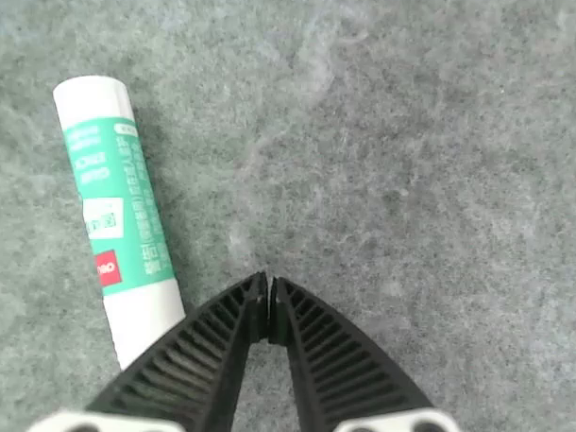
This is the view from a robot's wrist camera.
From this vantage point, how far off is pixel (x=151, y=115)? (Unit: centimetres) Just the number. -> 13.7
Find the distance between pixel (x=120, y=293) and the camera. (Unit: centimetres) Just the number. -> 11.5
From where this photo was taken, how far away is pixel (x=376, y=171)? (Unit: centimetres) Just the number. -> 14.1
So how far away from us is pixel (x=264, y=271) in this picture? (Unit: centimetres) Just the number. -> 13.6
